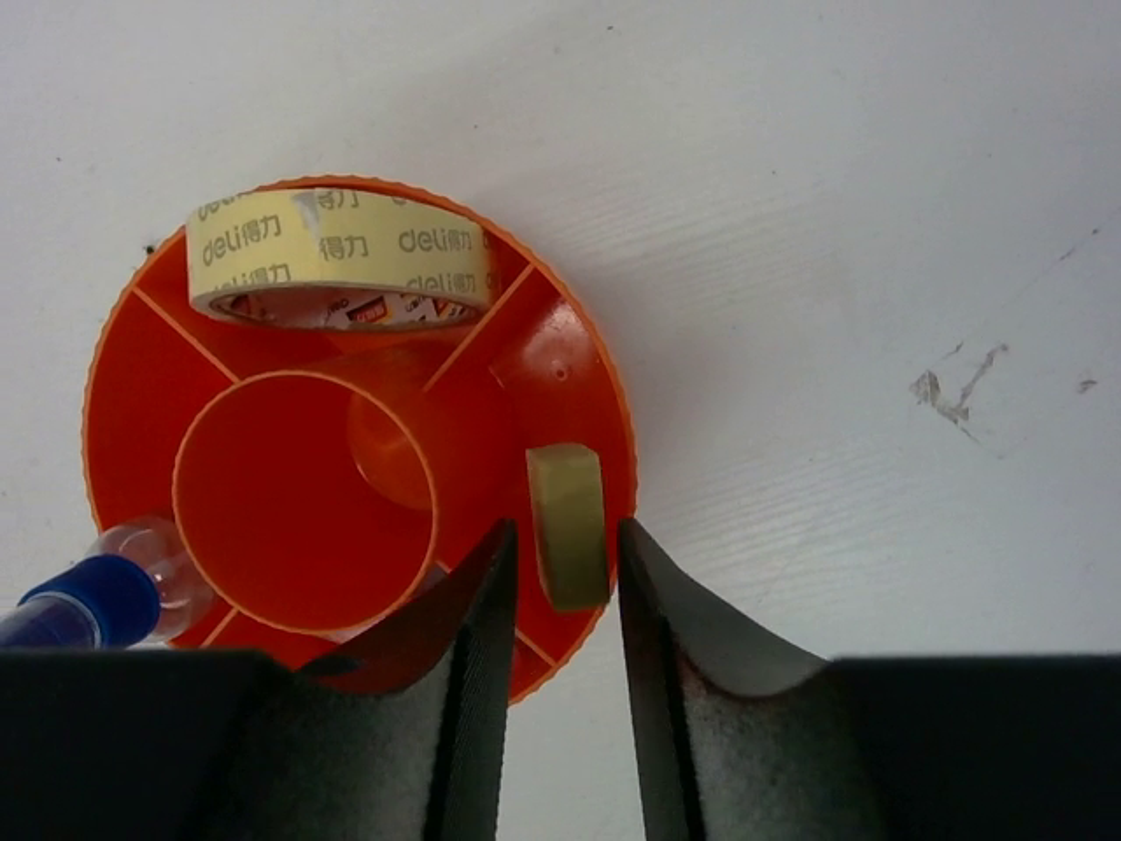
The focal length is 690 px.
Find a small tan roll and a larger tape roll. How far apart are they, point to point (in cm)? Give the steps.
Small tan roll: pixel (568, 491), depth ≈ 14.1 cm
Larger tape roll: pixel (338, 260), depth ≈ 13.1 cm
Difference in the image plane ≈ 6.3 cm
Depth difference = 14.1 − 13.1 = 1.0 cm
Straight-line distance = √(difference in the image plane² + depth difference²) = √(6.3² + 1.0²) = 6.4 cm
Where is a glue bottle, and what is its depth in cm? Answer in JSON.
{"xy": [88, 600], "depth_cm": 14.6}
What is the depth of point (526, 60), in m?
0.242
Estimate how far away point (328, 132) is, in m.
0.252
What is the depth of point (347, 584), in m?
0.174
